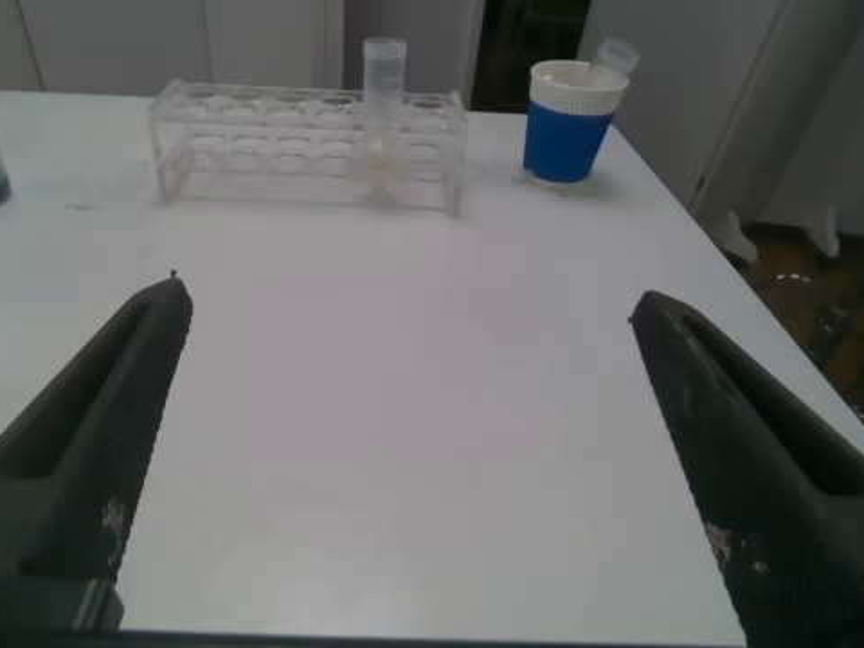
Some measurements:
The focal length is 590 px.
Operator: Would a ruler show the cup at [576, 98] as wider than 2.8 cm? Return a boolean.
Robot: True
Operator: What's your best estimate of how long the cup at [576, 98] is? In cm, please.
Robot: 10 cm.
